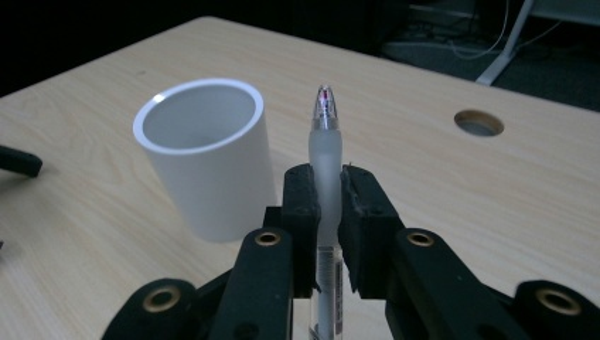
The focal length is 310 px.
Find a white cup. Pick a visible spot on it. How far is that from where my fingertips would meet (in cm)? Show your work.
Where the fingertips would meet: at (323, 187), depth ≈ 11.2 cm
White cup: at (208, 163), depth ≈ 18.5 cm
Ahead = object depth - fingertip depth = 18.5 - 11.2 = 7.3 cm
Right of the fingertips ≈ -6.3 cm
Down from the fingertips ≈ -1.0 cm
Straight-line distance = √(ahead² + right² + down²) = √(7.3² + (-6.3)² + (-1.0)²) = 9.7 cm
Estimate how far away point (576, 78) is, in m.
1.535
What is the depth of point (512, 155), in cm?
29.7
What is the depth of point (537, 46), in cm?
174.4
